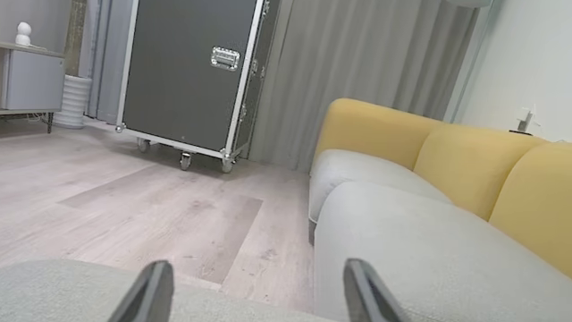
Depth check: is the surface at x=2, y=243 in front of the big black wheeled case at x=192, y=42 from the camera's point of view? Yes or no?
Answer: yes
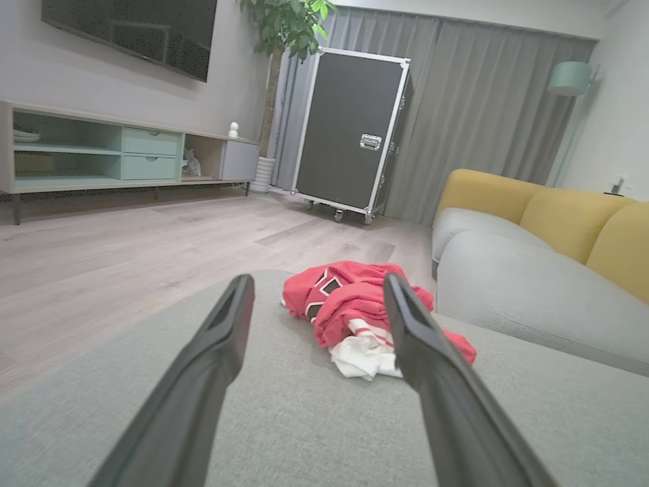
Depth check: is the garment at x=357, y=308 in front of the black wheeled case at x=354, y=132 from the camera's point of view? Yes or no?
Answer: yes
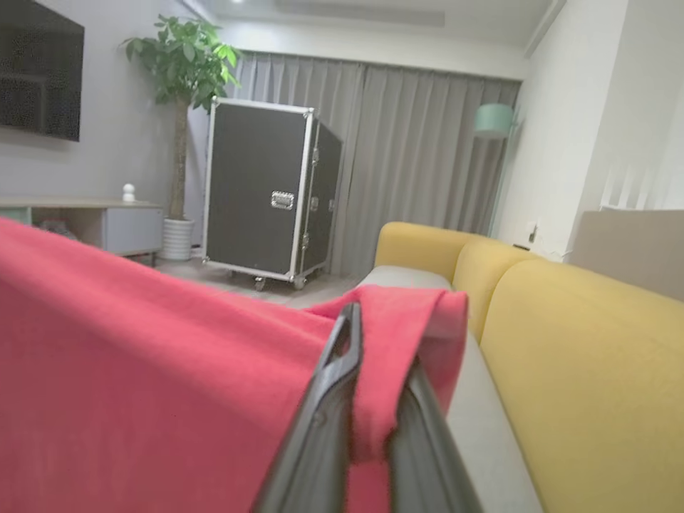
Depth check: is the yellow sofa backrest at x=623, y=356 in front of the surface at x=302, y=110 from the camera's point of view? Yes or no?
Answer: yes
